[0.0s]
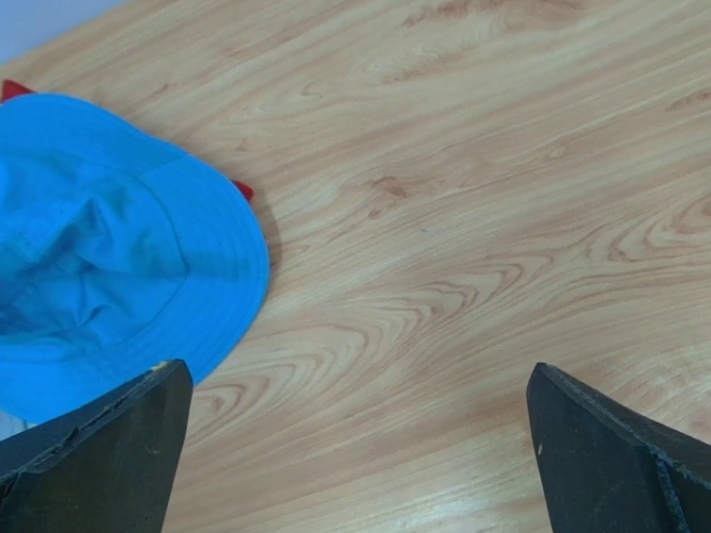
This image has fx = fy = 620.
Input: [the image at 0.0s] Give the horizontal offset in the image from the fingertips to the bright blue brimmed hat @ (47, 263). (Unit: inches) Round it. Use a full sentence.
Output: Measured left/right from the fingertips, the bright blue brimmed hat @ (47, 263) sits 7in to the left.
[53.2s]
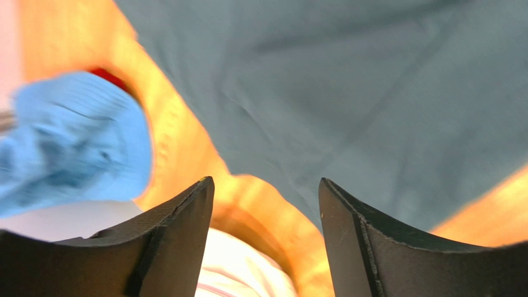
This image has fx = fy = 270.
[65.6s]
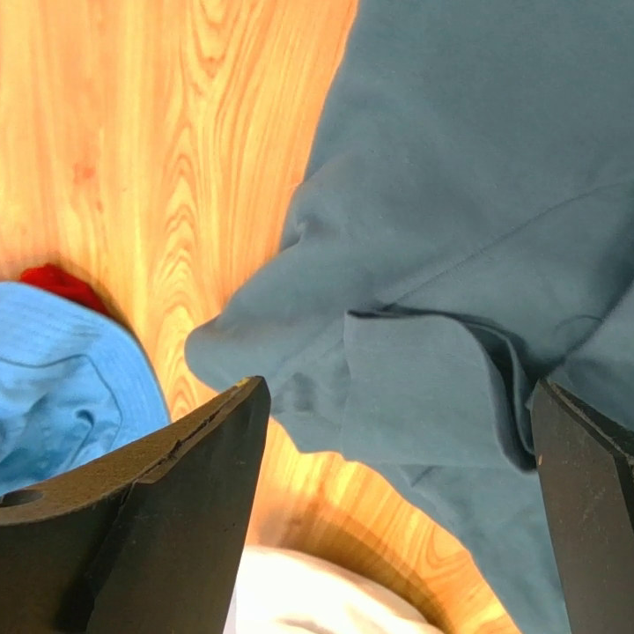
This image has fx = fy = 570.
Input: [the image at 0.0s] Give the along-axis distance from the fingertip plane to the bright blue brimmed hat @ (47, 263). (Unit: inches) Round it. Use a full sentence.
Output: The forward offset of the bright blue brimmed hat @ (47, 263) from the gripper's fingertips along the tool axis is 6in.
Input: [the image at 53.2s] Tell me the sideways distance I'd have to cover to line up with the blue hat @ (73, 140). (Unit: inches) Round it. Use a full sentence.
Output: The TCP must translate sideways to align with the blue hat @ (73, 140), by 10in to the left.
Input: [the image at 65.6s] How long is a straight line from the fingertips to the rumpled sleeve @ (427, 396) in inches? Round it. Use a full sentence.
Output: Measured from the fingertips, the rumpled sleeve @ (427, 396) is 4in away.
